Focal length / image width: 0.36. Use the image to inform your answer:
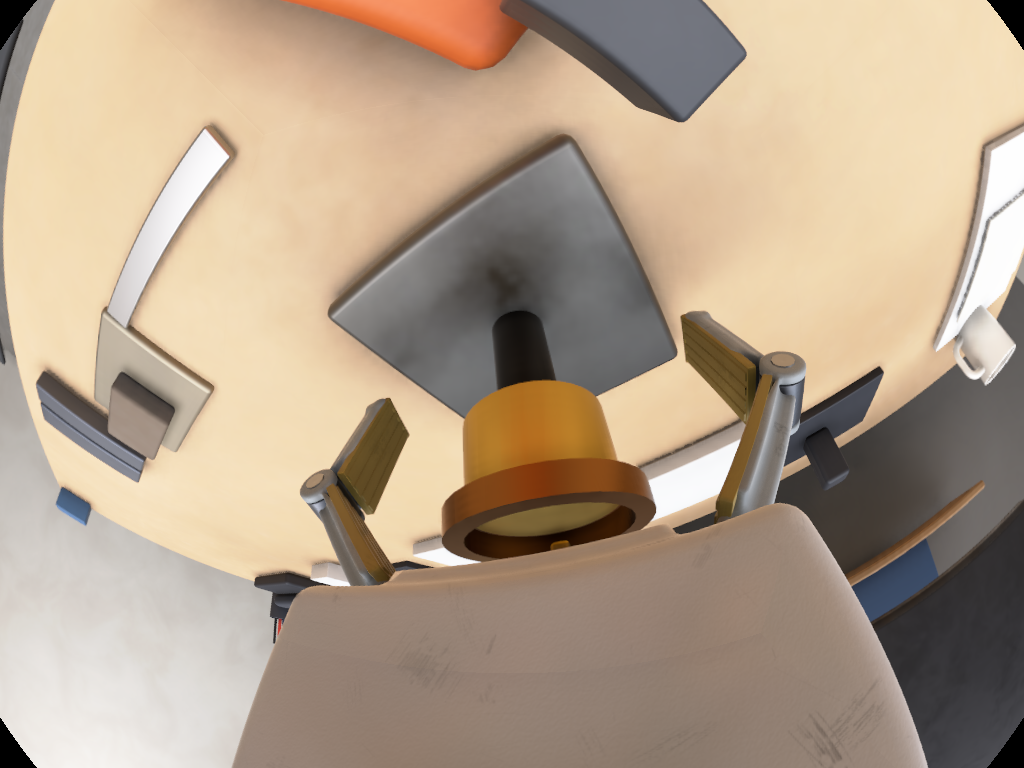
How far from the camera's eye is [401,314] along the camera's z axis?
6.61 inches

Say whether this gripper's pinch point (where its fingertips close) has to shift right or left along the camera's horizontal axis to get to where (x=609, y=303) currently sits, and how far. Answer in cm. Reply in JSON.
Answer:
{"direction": "right", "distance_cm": 3.7}

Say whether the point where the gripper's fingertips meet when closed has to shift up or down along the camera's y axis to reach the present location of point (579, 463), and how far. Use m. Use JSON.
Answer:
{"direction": "down", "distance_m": 0.024}

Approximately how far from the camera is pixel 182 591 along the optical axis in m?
1.395

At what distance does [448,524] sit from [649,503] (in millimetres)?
60

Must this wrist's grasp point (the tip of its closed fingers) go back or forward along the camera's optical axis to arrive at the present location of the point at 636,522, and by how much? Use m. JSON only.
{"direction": "back", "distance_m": 0.057}

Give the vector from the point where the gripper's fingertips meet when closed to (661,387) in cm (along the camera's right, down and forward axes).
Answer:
(9.8, 0.5, 8.3)

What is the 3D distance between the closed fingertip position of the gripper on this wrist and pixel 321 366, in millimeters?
134

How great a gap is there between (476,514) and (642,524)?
0.207 feet

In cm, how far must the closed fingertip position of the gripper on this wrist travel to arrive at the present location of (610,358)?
5.7

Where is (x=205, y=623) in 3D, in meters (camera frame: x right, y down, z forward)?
(-1.970, 1.540, 1.414)

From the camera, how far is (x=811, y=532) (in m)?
0.037

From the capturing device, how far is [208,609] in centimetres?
148.9

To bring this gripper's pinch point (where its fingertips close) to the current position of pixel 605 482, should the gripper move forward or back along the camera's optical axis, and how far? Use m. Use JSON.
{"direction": "back", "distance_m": 0.080}

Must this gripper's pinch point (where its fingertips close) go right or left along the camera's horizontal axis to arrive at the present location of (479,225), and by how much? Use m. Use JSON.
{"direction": "left", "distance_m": 0.025}

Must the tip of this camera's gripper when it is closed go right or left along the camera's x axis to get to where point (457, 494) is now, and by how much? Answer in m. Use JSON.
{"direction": "left", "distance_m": 0.027}

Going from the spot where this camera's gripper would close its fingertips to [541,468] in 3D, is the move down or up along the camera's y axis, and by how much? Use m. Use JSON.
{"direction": "down", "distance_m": 0.025}

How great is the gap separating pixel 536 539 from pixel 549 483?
0.065m

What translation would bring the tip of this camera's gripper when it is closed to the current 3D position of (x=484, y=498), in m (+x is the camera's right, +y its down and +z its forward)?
(-0.019, 0.033, -0.078)

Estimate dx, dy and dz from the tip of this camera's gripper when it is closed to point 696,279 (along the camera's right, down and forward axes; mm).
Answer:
(93, -56, 12)
